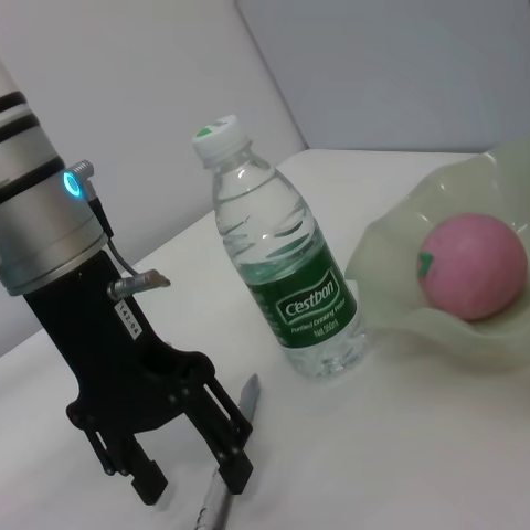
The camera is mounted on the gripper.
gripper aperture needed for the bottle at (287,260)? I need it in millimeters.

I'd say 59 millimeters.

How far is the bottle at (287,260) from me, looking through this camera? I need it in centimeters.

Roughly 40.7 centimeters.

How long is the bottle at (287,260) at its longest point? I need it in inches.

7.1 inches or so.

